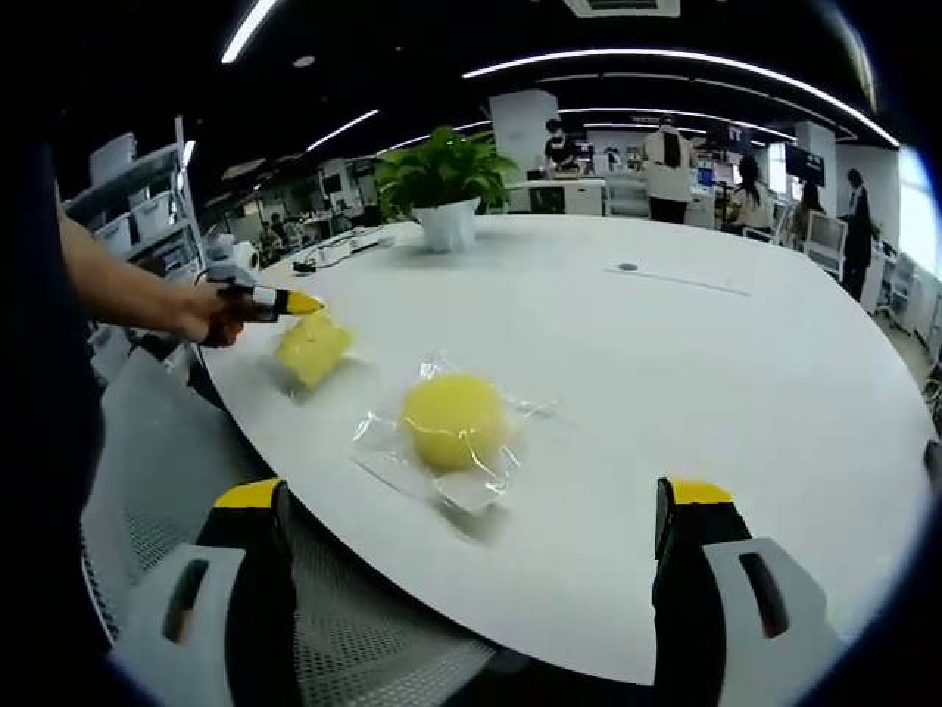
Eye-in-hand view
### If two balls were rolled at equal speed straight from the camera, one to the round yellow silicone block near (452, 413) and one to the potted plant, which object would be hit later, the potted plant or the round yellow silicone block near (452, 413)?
The potted plant.

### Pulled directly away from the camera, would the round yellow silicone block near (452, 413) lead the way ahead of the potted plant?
No.

